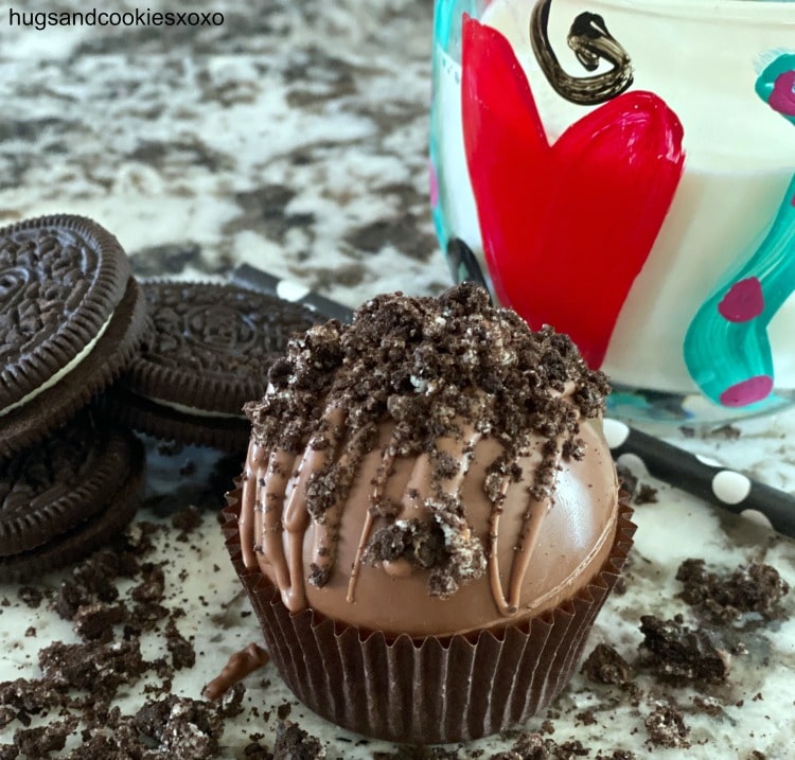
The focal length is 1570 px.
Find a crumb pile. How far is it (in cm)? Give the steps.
Location: (427, 407)
Edge pixels: (255, 429), (605, 391)
Span in the image = sqrt((605 - 255)**2 + (429 - 391)**2) = 352 px
Actual span ~ 5.6 cm
Distance from the camera = focal length * actual span / span in the image = 1570 * 5.6 / 352 = 25.0 cm
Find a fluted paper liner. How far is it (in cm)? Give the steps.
Location: (426, 665)
Edge pixels: (274, 658), (579, 655)
Span in the image = sqrt((579 - 274)**2 + (658 - 655)**2) = 305 px
Actual span ~ 5.1 cm
Distance from the camera = focal length * actual span / span in the image = 1570 * 5.1 / 305 = 26.3 cm
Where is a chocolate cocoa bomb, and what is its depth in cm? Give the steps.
Location: (429, 469)
Edge pixels: (242, 484), (607, 453)
Span in the image = sqrt((607 - 242)**2 + (484 - 453)**2) = 366 px
Actual span ~ 5.8 cm
Distance from the camera = focal length * actual span / span in the image = 1570 * 5.8 / 366 = 24.9 cm
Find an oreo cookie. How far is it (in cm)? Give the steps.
Location: (204, 361)
Edge pixels: (138, 429), (269, 296)
Span in the image = sqrt((269 - 138)**2 + (429 - 296)**2) = 187 px
Actual span ~ 3.7 cm
Distance from the camera = focal length * actual span / span in the image = 1570 * 3.7 / 187 = 31.1 cm
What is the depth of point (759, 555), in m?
0.307
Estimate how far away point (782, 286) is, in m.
0.294
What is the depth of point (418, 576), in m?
0.242
